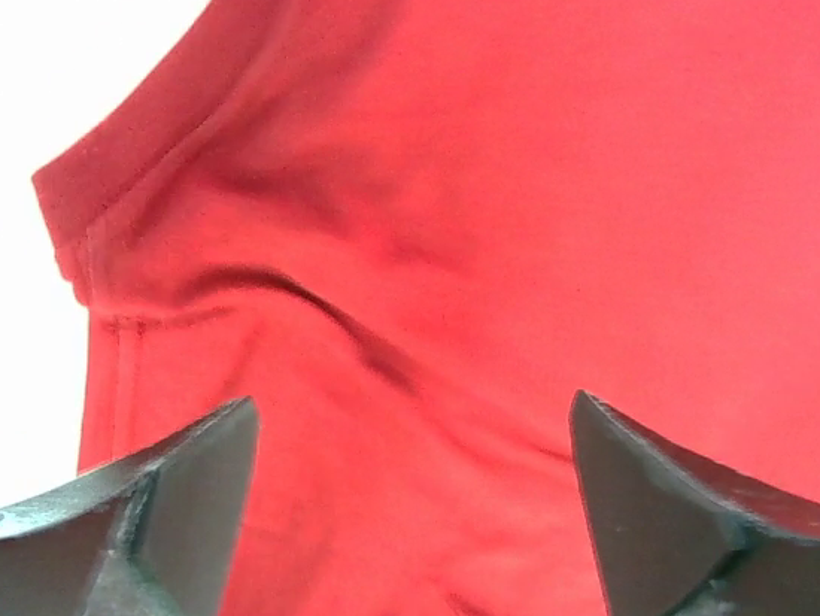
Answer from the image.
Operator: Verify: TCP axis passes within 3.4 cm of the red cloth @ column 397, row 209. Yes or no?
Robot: Yes.
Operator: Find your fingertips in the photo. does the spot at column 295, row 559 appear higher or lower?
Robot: In the photo, the spot at column 295, row 559 appears lower than the fingertips.
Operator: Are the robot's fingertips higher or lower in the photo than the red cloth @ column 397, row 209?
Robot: In the photo, the robot's fingertips appear lower than the red cloth @ column 397, row 209.
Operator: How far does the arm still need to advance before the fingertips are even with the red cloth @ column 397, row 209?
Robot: The red cloth @ column 397, row 209 is 10.2 cm ahead.
